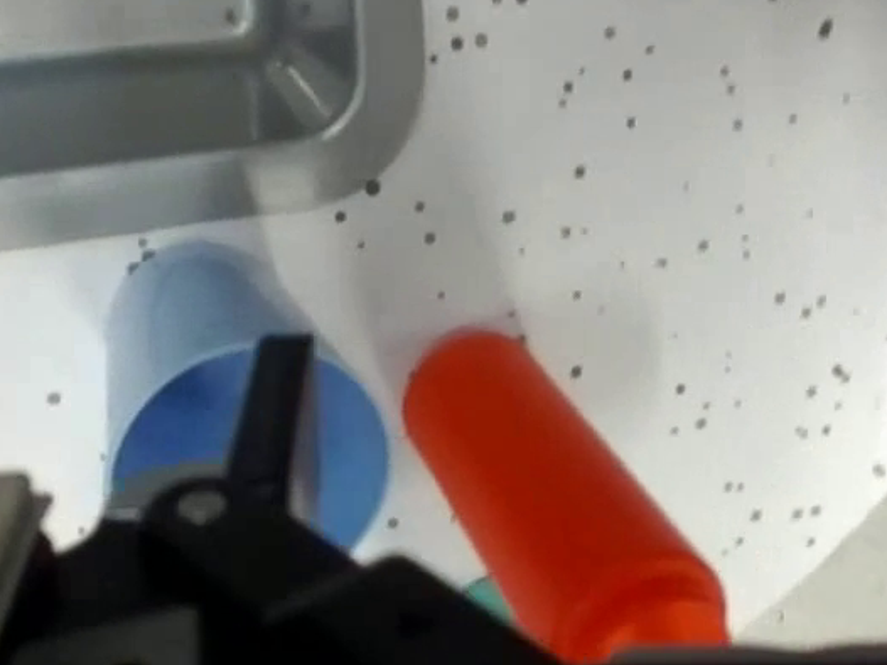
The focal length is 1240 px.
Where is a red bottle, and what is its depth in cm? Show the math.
Location: (540, 473)
Opposite edges: (486, 569), (618, 459)
Apparent span = √((618 - 486)² + (569 - 459)²) = 172 px
Real span ≈ 3.2 cm
Depth = focal length × real span / apparent span = 1240 × 3.2 / 172 = 23.1 cm
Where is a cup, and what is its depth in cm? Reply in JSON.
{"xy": [169, 343], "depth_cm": 21.6}
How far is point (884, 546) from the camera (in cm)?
105.0
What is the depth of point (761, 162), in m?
0.29
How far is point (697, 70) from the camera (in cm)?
27.6
